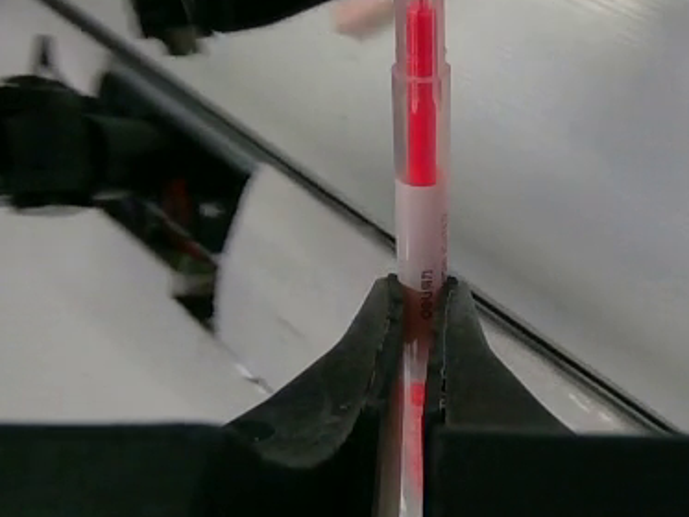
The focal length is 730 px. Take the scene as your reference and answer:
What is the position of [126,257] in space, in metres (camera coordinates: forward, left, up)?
(0.646, 0.181, 0.002)

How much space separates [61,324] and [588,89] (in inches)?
21.52

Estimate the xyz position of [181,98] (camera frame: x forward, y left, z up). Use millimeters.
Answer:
(579, 125, 125)

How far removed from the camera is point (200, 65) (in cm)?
56.4

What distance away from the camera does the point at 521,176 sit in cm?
39.4

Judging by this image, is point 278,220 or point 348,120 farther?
point 278,220

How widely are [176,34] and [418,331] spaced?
0.425ft

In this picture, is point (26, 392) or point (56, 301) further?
point (26, 392)

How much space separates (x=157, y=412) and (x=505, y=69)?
16.22 inches

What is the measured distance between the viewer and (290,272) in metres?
0.51

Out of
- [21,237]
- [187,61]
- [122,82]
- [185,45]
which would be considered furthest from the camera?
[21,237]

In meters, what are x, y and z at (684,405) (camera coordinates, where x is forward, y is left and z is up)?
(0.348, -0.169, -0.074)

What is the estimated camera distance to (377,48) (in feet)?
1.48

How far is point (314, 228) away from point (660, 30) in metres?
0.25

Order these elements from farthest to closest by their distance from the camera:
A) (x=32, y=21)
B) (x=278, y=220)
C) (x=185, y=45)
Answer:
(x=32, y=21)
(x=278, y=220)
(x=185, y=45)

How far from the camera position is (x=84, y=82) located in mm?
653

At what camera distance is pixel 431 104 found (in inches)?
4.59

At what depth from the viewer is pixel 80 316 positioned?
699mm

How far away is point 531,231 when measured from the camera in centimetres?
39.4

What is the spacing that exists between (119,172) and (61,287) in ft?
0.71

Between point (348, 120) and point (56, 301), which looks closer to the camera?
point (348, 120)

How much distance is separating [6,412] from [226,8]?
0.70 metres

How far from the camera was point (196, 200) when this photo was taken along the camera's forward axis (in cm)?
56.7
